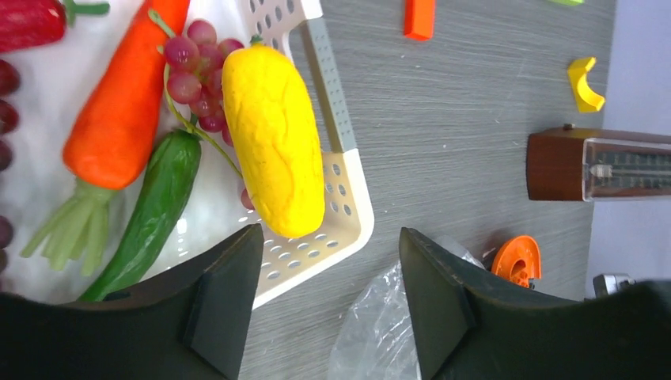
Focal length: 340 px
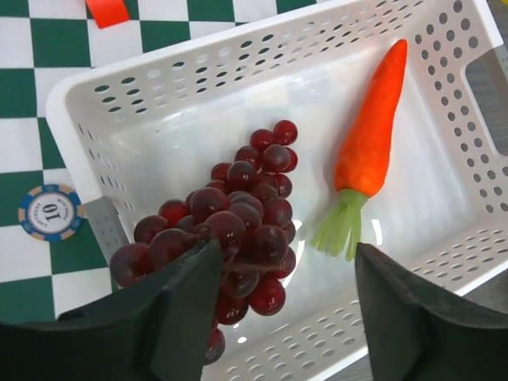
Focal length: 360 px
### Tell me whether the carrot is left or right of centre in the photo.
right

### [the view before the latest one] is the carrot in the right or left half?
left

